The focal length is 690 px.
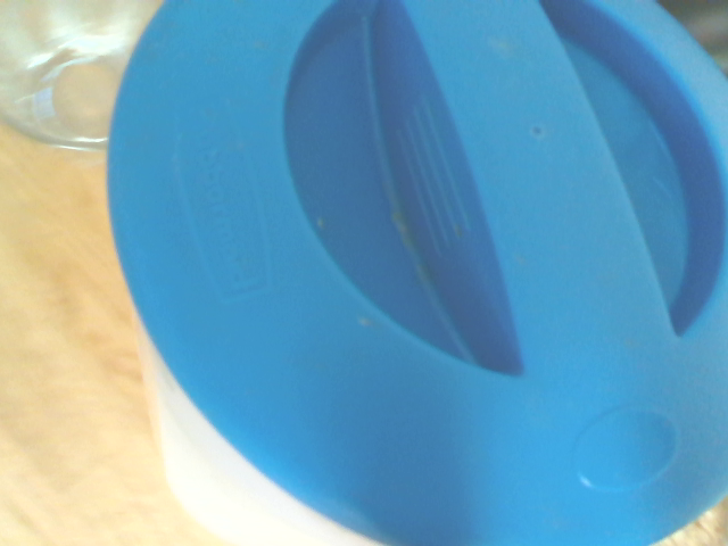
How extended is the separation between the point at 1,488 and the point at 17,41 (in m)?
0.23

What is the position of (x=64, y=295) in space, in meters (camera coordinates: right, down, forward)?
(-0.158, 0.015, 0.364)

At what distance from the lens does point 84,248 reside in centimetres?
36.6

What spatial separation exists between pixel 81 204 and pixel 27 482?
0.15m

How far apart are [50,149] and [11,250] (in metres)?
0.06

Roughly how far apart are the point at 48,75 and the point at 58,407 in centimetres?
17.3

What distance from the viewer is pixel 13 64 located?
0.35 m

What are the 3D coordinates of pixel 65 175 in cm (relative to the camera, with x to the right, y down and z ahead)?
(-15.6, -4.7, 36.1)

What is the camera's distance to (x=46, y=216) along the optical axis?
0.36 metres

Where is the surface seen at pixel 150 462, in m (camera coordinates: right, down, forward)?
(-0.119, 0.108, 0.384)

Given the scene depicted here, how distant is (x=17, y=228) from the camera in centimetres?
35.4

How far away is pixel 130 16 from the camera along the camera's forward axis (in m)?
0.37

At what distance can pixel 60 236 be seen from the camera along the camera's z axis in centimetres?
36.2

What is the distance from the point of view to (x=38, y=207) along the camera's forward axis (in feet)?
1.17

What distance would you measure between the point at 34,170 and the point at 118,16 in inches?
3.60

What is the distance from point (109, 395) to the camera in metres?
0.38

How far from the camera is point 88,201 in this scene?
365mm
